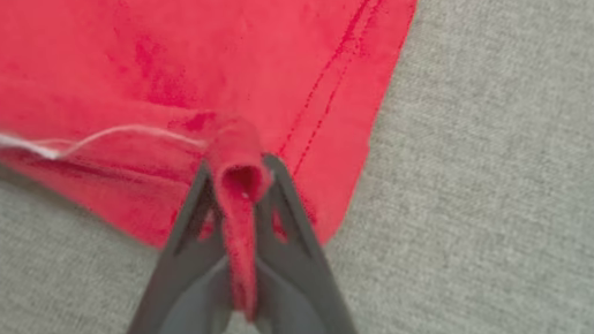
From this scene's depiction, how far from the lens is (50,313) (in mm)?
139

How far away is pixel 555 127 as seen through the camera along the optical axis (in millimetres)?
166

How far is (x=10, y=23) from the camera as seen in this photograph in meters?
0.15

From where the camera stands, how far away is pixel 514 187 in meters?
0.16

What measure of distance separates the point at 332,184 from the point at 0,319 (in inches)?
3.57

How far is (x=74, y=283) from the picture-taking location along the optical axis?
141 millimetres

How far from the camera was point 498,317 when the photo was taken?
0.476ft

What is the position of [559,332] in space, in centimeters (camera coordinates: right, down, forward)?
(6.1, 3.8, 14.5)

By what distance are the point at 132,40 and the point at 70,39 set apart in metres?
0.02

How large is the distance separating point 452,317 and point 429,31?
83 millimetres

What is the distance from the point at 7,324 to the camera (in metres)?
0.14

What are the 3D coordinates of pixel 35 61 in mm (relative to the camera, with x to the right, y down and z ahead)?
(-73, -29, 149)

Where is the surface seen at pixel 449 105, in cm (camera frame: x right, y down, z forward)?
(4.2, -1.8, 16.6)

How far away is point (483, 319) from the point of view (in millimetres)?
145

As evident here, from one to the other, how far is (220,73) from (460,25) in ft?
0.25

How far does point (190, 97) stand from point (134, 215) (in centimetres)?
3.4

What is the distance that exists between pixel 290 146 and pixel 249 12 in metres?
0.04

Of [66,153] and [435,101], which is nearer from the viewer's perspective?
[66,153]

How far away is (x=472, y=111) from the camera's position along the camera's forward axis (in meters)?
0.17

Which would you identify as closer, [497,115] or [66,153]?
[66,153]
